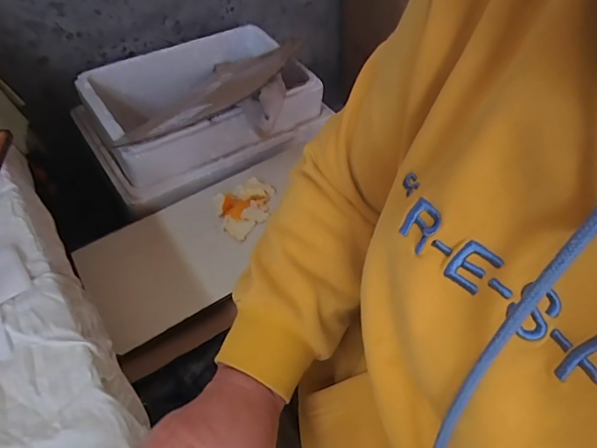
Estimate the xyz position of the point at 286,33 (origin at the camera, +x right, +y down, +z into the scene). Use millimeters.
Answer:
(-32, -507, 1125)

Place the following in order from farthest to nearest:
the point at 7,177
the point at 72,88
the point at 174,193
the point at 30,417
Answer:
the point at 72,88, the point at 174,193, the point at 7,177, the point at 30,417

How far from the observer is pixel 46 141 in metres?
0.88

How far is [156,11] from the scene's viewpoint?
0.86 m

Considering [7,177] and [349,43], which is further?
[349,43]

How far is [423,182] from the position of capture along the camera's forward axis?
20.4 centimetres

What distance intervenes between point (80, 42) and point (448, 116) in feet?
2.88

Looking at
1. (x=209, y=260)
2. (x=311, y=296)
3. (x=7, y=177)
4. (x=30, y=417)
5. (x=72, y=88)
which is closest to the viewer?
(x=311, y=296)

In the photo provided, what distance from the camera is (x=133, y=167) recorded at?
759 millimetres

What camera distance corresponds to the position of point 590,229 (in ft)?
0.46

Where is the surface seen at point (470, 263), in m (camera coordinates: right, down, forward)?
(0.079, 0.018, 0.191)

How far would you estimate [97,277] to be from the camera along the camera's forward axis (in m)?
0.69

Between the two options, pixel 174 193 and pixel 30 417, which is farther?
pixel 174 193

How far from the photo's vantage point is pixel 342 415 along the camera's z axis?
0.34 meters

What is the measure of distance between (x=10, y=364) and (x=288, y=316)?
26.1cm

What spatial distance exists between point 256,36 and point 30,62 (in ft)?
1.45

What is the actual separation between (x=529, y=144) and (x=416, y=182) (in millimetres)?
62

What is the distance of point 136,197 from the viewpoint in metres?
0.78

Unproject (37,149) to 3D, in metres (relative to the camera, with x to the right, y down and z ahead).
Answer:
(-0.523, -0.149, 0.876)

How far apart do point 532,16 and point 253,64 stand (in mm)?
810

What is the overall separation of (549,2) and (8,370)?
0.47m

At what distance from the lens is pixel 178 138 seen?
2.475 feet

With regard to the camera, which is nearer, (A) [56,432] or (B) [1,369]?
(A) [56,432]
